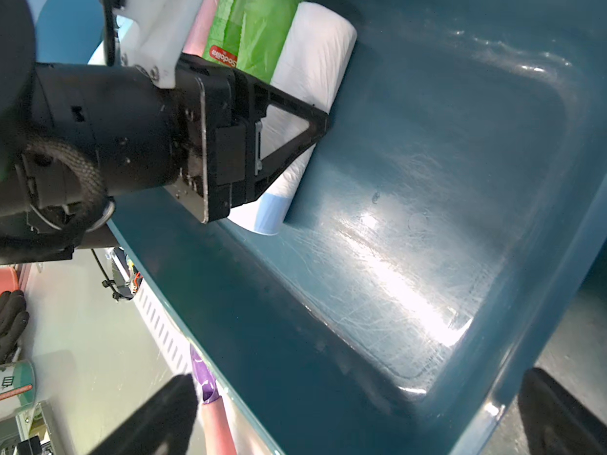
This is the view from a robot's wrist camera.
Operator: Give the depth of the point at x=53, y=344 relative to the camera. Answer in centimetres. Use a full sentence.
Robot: In camera coordinates, the point at x=53, y=344 has a depth of 59.7 cm.
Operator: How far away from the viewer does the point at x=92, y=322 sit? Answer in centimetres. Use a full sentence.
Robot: The distance from the camera to the point at x=92, y=322 is 51.0 cm.
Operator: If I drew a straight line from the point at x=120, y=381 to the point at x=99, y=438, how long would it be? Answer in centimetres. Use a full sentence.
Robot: The straight-line distance between the point at x=120, y=381 and the point at x=99, y=438 is 9.4 cm.
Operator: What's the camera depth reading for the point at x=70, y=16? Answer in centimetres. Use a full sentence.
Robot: The point at x=70, y=16 has a depth from the camera of 53.4 cm.
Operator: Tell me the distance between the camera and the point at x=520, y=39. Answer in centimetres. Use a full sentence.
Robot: Along the camera's viewing axis, the point at x=520, y=39 is 15.6 cm out.
